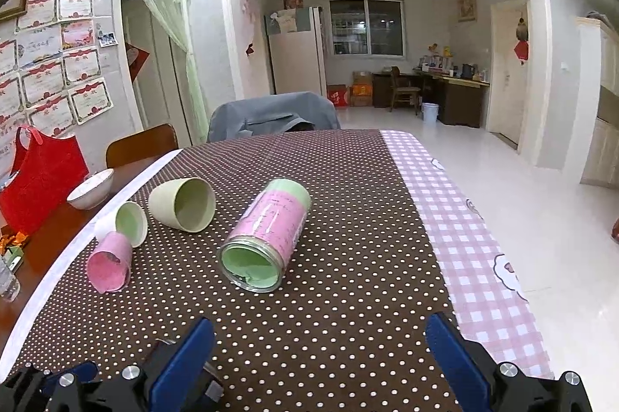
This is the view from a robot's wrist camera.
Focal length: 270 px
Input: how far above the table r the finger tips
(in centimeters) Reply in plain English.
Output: To bring its tips level with the table, the hand must descend 9.7 centimetres.
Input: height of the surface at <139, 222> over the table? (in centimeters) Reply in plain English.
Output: Measured up from the table, the surface at <139, 222> is at 2.2 centimetres.
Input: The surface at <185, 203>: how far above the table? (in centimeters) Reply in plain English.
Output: The surface at <185, 203> is 3.7 centimetres above the table.
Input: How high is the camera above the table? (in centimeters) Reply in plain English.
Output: The camera is 20.8 centimetres above the table.
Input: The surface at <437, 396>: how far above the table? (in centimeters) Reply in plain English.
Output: Relative to the table, the height of the surface at <437, 396> is 0.0 centimetres.
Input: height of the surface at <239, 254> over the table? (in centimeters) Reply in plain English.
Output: Relative to the table, the height of the surface at <239, 254> is 4.1 centimetres.
